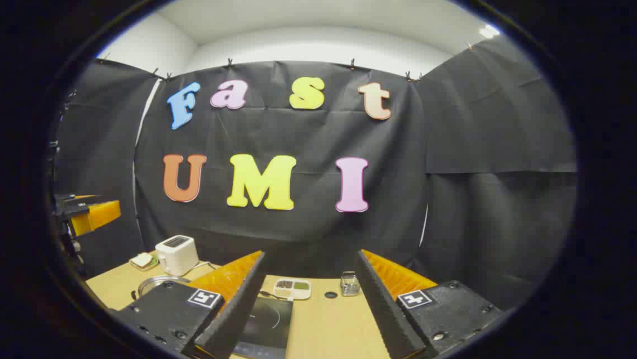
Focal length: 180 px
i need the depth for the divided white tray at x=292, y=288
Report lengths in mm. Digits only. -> 613
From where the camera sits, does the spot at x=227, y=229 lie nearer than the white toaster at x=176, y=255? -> No.
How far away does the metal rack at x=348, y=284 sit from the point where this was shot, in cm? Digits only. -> 58.2
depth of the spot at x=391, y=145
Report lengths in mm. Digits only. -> 824
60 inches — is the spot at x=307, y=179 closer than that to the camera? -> Yes.
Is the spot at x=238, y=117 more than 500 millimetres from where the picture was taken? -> Yes.
